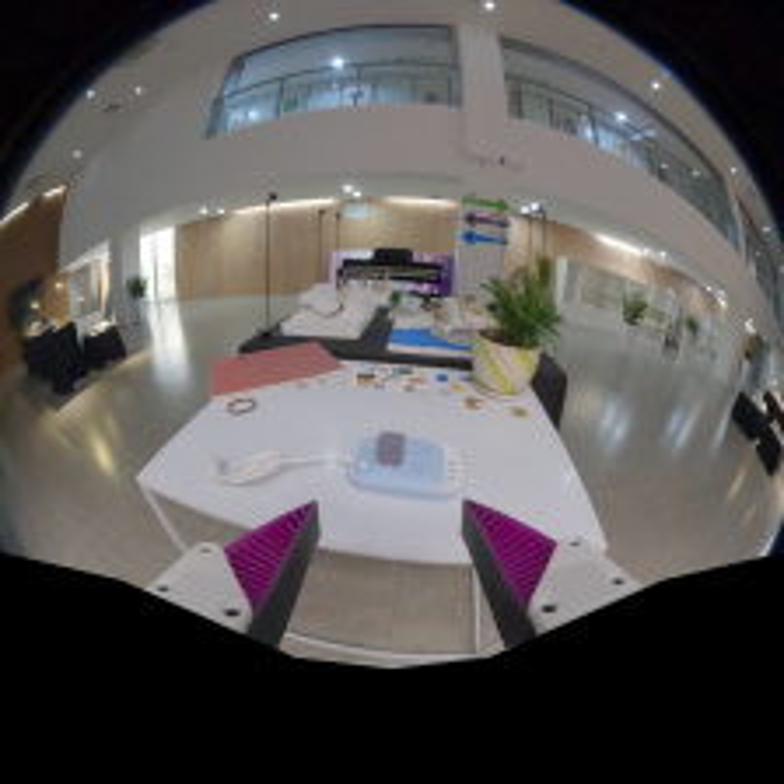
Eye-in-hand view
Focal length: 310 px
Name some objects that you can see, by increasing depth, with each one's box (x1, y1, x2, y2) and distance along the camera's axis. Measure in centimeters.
- light blue power strip: [350, 438, 466, 500], 46.6 cm
- brown bracelet: [228, 399, 259, 416], 64.6 cm
- potted green plant: [472, 259, 560, 396], 68.0 cm
- red folder: [210, 343, 343, 396], 85.8 cm
- potted green plant: [620, 290, 651, 354], 374.4 cm

